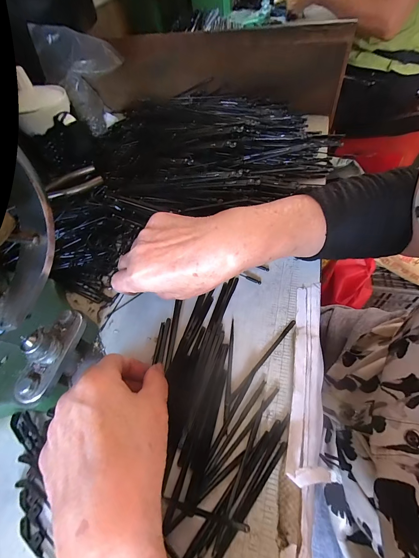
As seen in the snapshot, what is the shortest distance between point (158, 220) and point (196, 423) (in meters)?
0.172

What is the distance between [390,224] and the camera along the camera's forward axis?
24.4 centimetres

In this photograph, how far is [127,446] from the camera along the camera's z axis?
14.2 centimetres

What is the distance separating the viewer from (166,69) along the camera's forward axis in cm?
51.8

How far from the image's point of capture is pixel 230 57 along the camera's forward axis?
467mm

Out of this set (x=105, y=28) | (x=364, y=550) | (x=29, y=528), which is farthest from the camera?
(x=105, y=28)

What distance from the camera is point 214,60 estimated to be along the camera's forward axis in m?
0.480

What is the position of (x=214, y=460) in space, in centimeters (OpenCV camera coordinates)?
(0.4, 13.6, 19.5)

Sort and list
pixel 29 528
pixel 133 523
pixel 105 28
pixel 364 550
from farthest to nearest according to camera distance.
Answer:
pixel 105 28 → pixel 364 550 → pixel 29 528 → pixel 133 523

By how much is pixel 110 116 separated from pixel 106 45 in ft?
0.363

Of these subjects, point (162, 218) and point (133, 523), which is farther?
point (162, 218)

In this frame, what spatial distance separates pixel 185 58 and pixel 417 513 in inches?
26.88

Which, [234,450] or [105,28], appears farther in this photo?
[105,28]

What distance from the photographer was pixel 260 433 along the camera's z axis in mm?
205

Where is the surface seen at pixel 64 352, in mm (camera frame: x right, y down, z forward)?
(-124, 64, 224)

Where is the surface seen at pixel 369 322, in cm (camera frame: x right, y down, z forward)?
(23.6, 6.4, 38.4)

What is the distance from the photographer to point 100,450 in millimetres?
137

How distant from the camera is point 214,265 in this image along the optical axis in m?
0.208

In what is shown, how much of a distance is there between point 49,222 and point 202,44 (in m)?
0.475

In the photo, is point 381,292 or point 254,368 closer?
point 254,368

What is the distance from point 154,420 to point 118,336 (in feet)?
0.387

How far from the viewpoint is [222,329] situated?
25.4 centimetres

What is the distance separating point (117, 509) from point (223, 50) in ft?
2.023
